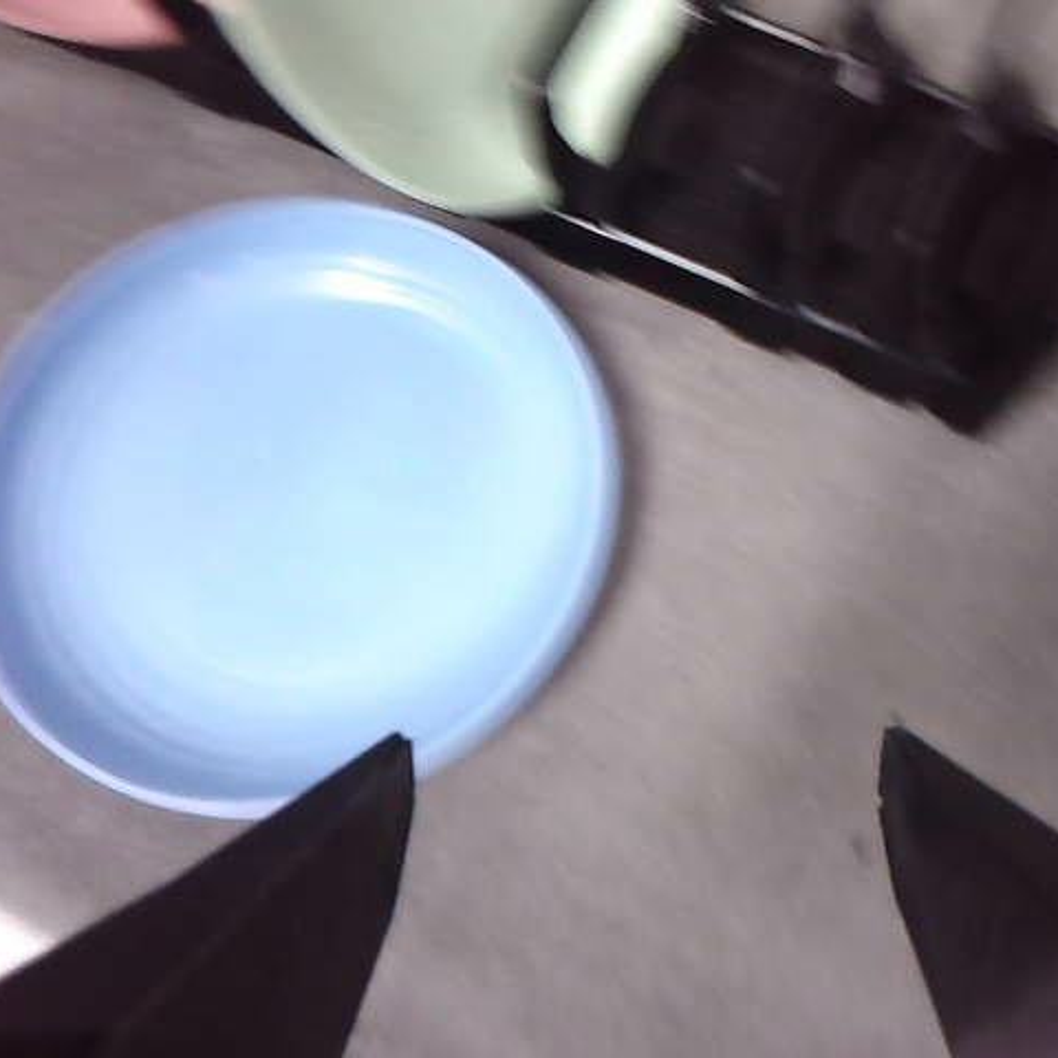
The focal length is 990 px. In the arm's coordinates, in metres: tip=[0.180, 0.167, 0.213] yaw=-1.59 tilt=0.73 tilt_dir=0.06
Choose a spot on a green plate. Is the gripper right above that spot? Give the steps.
Green plate: pixel (428, 76)
Spot straight below the gripper: (684, 841)
Gap right in the picture ≈ -0.078 m
Gap up in the picture ≈ 0.232 m
Picture right, in the arm's axes = (cos(yaw), sin(yaw)) = (cos(-1.59), sin(-1.59)) = (-0.019, -1.000)
Picture up, in the arm's axes = (-sin(yaw), cos(yaw)) = (1.000, -0.019)
Move = gap right × picture right + gap up × picture up = -0.078 × (-0.019, -1.000) + 0.232 × (1.000, -0.019) = (0.233, 0.074) m
Goal = tip + move = (0.180, 0.167) + (0.233, 0.074) = (0.413, 0.241) m
Length of the move = √(0.233² + 0.074²) = 0.244 m
Lined up (within 0.02 m)? 0.244 ≥ 0.02, so no
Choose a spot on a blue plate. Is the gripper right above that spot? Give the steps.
Blue plate: pixel (274, 497)
Spot straight below the gripper: (684, 841)
Gap right in the picture ≈ -0.135 m
Gap up in the picture ≈ 0.107 m
Picture right, in the arm's axes = (cos(yaw), sin(yaw)) = (cos(-1.59), sin(-1.59)) = (-0.019, -1.000)
Picture up, in the arm's axes = (-sin(yaw), cos(yaw)) = (1.000, -0.019)
Move = gap right × picture right + gap up × picture up = -0.135 × (-0.019, -1.000) + 0.107 × (1.000, -0.019) = (0.110, 0.133) m
Goal = tip + move = (0.180, 0.167) + (0.110, 0.133) = (0.290, 0.300) m
Length of the move = √(0.110² + 0.133²) = 0.173 m
Lined up (within 0.02 m)? 0.173 ≥ 0.02, so no
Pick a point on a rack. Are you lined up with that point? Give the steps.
Rack: pixel (867, 210)
Spot straight below the gripper: (684, 841)
Gap right in the picture ≈ 0.067 m
Gap up in the picture ≈ 0.212 m
Picture right, in the arm's axes = (cos(yaw), sin(yaw)) = (cos(-1.59), sin(-1.59)) = (-0.019, -1.000)
Picture up, in the arm's axes = (-sin(yaw), cos(yaw)) = (1.000, -0.019)
Move = gap right × picture right + gap up × picture up = 0.067 × (-0.019, -1.000) + 0.212 × (1.000, -0.019) = (0.211, -0.071) m
Goal = tip + move = (0.180, 0.167) + (0.211, -0.071) = (0.391, 0.096) m
Length of the move = √(0.211² + (-0.071)²) = 0.223 m
Lined up (within 0.02 m)? 0.223 ≥ 0.02, so no
